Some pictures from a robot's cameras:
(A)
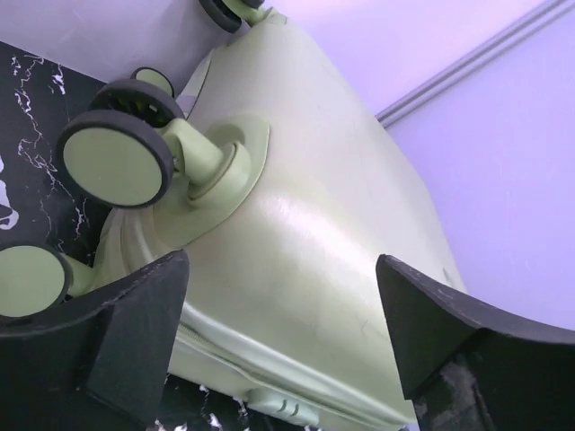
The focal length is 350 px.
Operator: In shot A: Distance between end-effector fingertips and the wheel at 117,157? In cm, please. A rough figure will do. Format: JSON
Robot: {"answer_cm": 10}
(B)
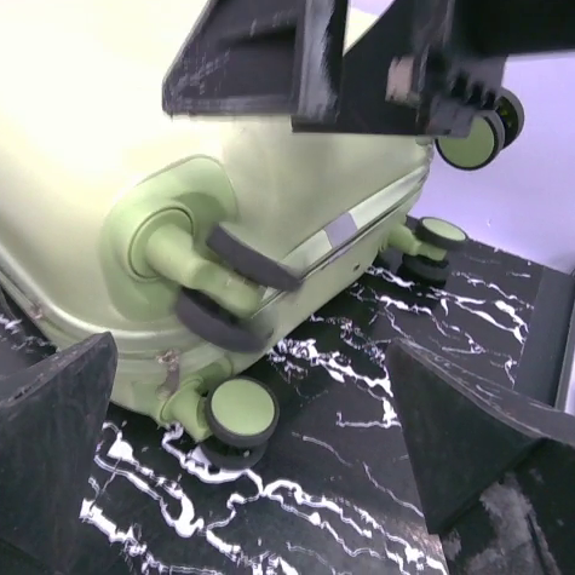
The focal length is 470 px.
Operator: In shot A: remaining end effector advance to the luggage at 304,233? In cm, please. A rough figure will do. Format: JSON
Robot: {"answer_cm": 5}
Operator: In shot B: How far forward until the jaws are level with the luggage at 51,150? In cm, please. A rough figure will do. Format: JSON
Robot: {"answer_cm": 14}
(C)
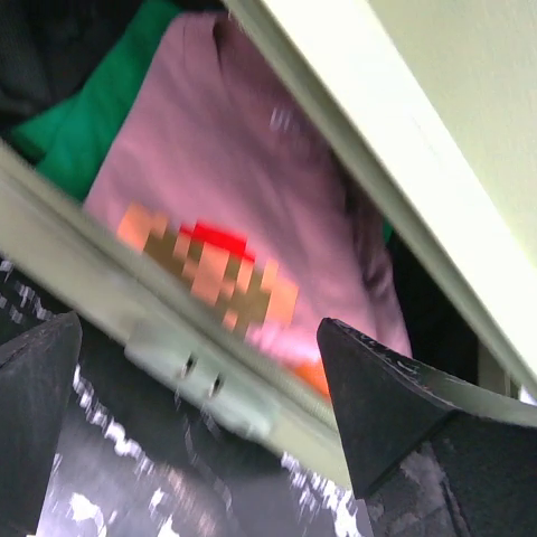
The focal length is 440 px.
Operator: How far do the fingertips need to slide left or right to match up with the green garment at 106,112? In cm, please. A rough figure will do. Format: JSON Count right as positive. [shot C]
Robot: {"right_cm": -6}
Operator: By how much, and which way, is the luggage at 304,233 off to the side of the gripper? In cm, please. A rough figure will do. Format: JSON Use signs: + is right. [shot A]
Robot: {"right_cm": 1}
